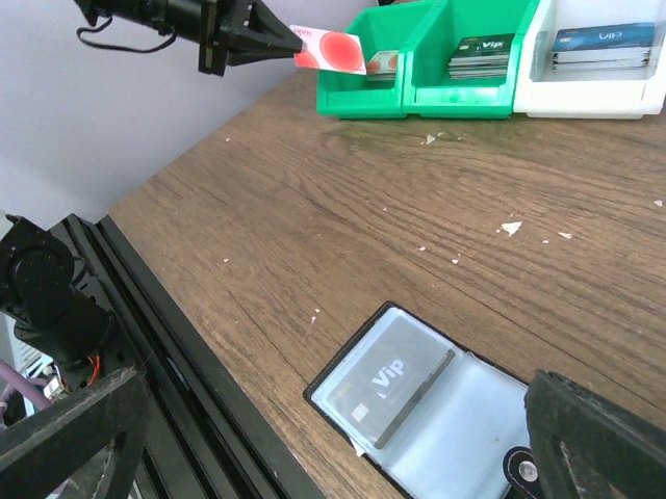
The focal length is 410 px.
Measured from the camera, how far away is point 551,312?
293 millimetres

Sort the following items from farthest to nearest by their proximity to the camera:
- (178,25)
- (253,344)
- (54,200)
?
(54,200) > (178,25) > (253,344)

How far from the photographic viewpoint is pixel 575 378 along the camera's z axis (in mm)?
260

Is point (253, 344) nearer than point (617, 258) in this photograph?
No

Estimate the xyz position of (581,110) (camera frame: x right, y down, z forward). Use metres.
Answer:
(0.238, -0.132, 0.382)

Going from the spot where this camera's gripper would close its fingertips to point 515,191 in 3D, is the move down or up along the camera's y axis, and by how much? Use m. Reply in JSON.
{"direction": "up", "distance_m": 0.088}

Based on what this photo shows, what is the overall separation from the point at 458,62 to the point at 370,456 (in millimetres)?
472

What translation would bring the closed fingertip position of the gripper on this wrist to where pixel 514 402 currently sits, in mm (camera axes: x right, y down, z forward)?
(113, 61, 155)

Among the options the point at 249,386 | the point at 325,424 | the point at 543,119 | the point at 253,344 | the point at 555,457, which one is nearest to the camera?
the point at 555,457

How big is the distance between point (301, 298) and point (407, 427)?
0.154 meters

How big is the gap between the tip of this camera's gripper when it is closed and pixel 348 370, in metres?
0.216

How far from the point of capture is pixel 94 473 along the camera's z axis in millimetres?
79

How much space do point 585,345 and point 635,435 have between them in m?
0.245

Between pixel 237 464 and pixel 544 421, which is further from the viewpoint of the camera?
pixel 237 464

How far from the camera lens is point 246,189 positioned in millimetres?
522

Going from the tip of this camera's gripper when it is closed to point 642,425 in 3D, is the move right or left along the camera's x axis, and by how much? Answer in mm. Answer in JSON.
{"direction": "right", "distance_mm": 49}

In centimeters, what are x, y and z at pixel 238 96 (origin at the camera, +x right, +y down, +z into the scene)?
(-16.7, -27.9, 73.4)

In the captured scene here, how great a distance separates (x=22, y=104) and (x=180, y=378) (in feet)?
1.509

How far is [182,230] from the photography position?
50.9 centimetres

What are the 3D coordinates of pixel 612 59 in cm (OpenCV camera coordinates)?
(30.5, -20.5, 43.5)

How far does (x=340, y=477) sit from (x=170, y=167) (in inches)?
20.59

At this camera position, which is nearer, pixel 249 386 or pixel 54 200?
pixel 249 386

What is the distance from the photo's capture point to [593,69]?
1.470ft

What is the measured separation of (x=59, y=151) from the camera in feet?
1.956

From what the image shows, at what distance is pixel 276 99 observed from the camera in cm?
66.6

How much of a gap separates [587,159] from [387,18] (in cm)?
35.0

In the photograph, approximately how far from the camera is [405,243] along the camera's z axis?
0.379 meters
